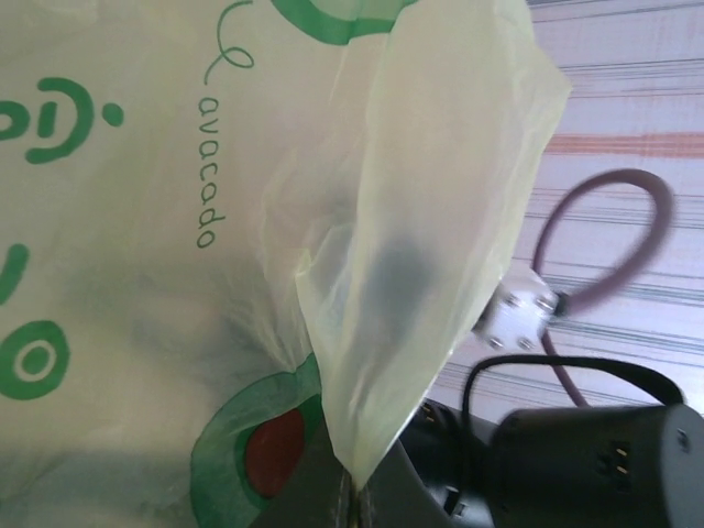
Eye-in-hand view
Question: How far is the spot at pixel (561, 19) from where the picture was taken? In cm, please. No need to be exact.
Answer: Roughly 66 cm

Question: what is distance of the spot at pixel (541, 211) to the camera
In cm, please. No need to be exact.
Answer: Roughly 72 cm

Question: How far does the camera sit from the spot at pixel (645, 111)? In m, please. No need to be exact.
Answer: Roughly 0.64 m

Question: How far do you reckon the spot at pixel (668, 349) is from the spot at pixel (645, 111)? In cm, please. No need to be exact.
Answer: Roughly 37 cm

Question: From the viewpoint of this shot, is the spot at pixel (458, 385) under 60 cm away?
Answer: No

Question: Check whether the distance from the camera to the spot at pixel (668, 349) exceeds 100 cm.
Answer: No

